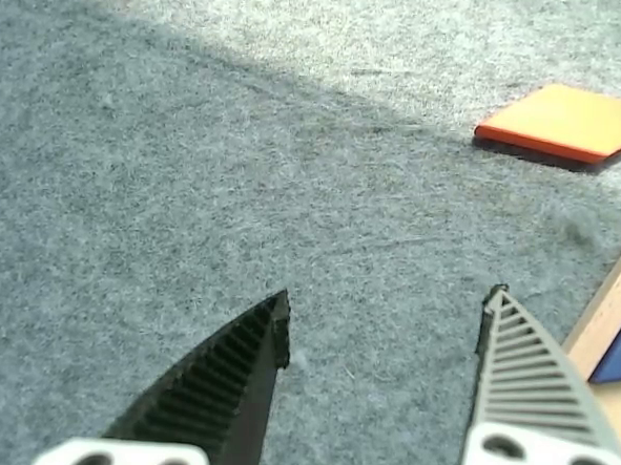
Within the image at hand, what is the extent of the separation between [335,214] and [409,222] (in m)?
0.028

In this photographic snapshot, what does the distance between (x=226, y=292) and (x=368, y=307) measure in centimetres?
5.3

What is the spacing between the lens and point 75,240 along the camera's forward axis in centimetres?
18.4

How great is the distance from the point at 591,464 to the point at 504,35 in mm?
178

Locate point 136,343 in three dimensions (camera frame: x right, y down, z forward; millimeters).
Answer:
(-63, 40, 173)

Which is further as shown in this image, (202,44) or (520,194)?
(202,44)

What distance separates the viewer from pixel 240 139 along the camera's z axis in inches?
7.53

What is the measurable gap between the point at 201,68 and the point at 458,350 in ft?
0.496

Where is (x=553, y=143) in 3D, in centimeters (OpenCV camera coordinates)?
(9.1, -3.3, 17.8)

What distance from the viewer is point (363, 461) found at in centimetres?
16.1

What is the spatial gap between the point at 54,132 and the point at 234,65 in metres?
0.078

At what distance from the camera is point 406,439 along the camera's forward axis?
162 millimetres

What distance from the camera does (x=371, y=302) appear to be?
17.4 centimetres

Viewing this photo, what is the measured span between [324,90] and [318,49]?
19 millimetres

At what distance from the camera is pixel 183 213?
18.5cm

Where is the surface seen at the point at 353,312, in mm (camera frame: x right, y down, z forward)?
(16, 29, 173)

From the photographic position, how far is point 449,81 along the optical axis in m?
0.194

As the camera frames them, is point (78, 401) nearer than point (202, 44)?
Yes

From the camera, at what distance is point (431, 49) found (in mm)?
198

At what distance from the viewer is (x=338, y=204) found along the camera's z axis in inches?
7.20
